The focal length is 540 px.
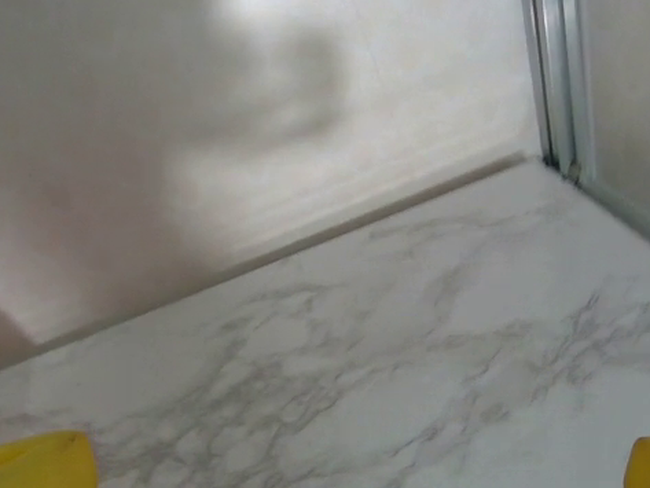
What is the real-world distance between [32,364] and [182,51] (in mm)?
309

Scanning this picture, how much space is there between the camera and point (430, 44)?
463 mm

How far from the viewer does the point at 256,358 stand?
407 millimetres

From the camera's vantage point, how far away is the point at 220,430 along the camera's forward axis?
0.36 m

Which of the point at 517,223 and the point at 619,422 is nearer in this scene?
the point at 619,422

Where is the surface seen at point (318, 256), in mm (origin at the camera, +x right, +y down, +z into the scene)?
(-6, 11, 489)

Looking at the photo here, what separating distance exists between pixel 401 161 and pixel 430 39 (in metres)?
0.11

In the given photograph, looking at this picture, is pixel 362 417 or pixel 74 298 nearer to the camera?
pixel 362 417

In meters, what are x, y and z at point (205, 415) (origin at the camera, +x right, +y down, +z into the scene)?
(-0.082, 0.119, 0.376)

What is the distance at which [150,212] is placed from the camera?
485 mm

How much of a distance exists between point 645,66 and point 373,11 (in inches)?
8.36

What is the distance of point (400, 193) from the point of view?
529mm

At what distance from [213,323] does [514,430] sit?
0.866 feet

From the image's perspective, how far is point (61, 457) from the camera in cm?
8.6

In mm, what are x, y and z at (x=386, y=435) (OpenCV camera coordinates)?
(37, 112, 314)

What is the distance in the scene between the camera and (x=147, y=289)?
521mm

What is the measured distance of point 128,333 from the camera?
49.0 centimetres

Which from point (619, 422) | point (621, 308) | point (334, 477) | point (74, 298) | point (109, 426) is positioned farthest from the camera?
point (74, 298)

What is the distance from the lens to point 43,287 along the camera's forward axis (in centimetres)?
50.0

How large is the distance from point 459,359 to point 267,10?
29.8 cm

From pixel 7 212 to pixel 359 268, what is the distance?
0.29 metres

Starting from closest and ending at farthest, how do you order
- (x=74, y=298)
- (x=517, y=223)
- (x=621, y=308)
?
(x=621, y=308), (x=517, y=223), (x=74, y=298)

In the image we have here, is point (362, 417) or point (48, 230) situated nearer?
point (362, 417)
